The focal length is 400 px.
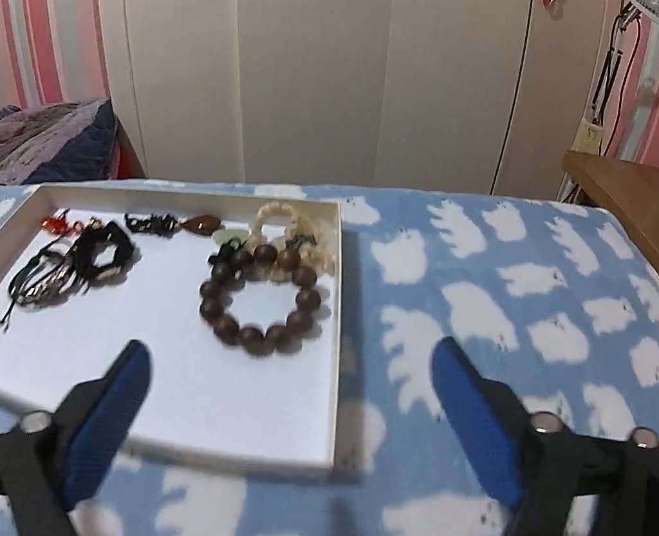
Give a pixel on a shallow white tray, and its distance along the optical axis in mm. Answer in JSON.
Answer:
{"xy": [333, 388], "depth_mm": 226}

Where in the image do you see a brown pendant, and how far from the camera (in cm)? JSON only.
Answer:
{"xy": [201, 225], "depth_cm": 35.6}

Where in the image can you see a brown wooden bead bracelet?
[262, 298]

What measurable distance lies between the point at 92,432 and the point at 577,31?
4.451 ft

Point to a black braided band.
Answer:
(108, 253)

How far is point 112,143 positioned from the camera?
3.154 feet

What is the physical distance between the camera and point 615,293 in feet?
1.108

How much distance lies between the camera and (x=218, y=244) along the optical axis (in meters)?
0.348

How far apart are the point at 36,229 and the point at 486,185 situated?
123.7 cm

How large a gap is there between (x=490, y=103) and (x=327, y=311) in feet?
3.310

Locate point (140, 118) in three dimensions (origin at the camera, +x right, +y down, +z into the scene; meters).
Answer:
(-0.551, -0.435, 1.005)

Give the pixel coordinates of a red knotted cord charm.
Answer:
(63, 224)

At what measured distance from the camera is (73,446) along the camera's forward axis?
2.41 inches

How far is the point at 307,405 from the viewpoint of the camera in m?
0.248

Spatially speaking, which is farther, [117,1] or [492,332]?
[117,1]

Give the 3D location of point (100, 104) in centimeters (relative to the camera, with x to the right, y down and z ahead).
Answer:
(-84.3, -59.7, 119.2)

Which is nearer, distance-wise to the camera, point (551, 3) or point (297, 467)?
point (297, 467)

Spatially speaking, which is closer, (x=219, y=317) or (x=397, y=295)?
(x=219, y=317)

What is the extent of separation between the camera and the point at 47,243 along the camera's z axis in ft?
1.069

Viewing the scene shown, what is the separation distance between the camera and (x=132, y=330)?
10.69 inches

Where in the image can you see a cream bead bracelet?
(282, 221)

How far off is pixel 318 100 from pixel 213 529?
103.8 cm

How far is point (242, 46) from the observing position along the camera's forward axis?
89.7 cm
